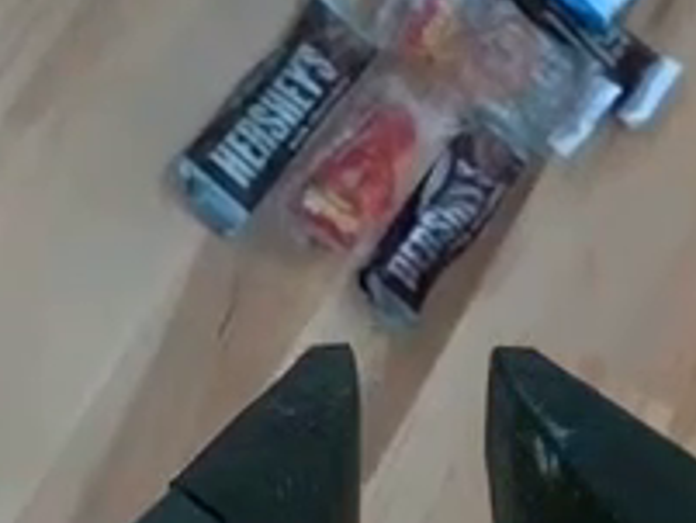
Which is nearer in depth, pixel (x=649, y=133) or pixel (x=133, y=410)?
pixel (x=133, y=410)
Which is nearer in depth, pixel (x=635, y=154) or pixel (x=254, y=424)?
pixel (x=254, y=424)
Which is nearer in depth, pixel (x=652, y=161) or pixel (x=19, y=361)?
pixel (x=19, y=361)
What distance is pixel (x=136, y=275) from the camera at?
34.5 cm
How far are pixel (x=133, y=410) and pixel (x=652, y=161) from each other?
21.1 cm
How far is pixel (x=136, y=275) from pixel (x=635, y=154)?
19.0 cm
